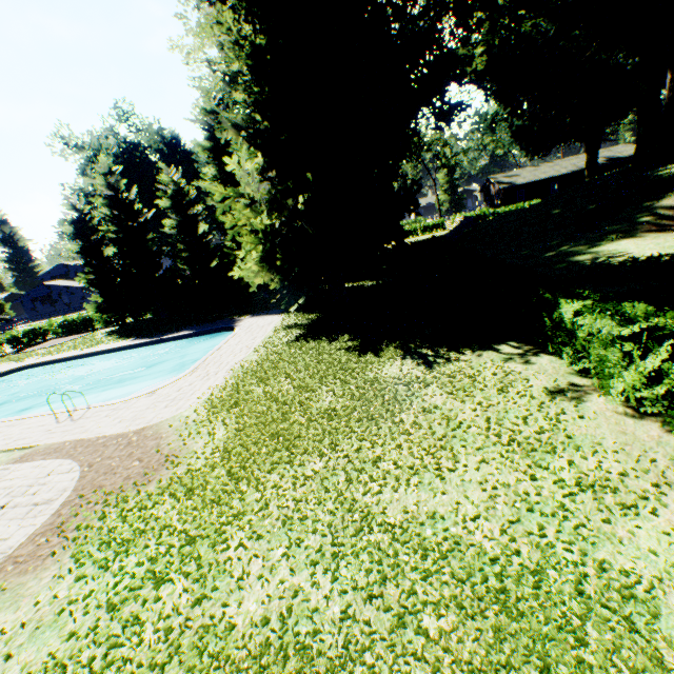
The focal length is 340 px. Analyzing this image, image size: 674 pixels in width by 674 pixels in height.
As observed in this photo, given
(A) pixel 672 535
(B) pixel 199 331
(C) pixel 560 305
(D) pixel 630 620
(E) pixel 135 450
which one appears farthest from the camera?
(B) pixel 199 331

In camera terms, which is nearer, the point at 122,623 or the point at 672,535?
the point at 672,535

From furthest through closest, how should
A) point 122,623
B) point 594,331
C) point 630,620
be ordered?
point 594,331
point 122,623
point 630,620

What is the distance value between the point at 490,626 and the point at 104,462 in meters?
9.87

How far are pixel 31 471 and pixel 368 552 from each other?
10527 mm

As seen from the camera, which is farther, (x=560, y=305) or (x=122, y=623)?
(x=560, y=305)

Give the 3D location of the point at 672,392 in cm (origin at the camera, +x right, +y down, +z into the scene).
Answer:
(652, 108, 655)

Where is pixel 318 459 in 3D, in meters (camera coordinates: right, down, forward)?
(-0.41, 2.71, 7.45)

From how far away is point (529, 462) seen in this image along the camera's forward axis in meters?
6.07

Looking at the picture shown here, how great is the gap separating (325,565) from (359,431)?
332 centimetres

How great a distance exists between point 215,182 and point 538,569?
30881 millimetres

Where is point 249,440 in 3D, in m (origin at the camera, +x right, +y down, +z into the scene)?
(-2.26, 2.67, 8.68)

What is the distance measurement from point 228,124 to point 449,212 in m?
73.4

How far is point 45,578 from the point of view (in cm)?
602

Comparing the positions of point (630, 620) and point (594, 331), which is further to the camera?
point (594, 331)

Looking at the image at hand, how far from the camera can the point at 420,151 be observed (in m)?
64.8

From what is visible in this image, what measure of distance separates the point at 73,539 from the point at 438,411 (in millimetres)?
8167

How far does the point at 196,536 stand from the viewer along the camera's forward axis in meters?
6.11

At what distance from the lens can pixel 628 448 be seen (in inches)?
232

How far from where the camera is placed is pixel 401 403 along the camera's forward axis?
28.9ft

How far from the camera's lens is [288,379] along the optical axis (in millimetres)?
12000

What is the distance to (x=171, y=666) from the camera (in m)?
4.27

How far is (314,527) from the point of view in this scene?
19.0ft
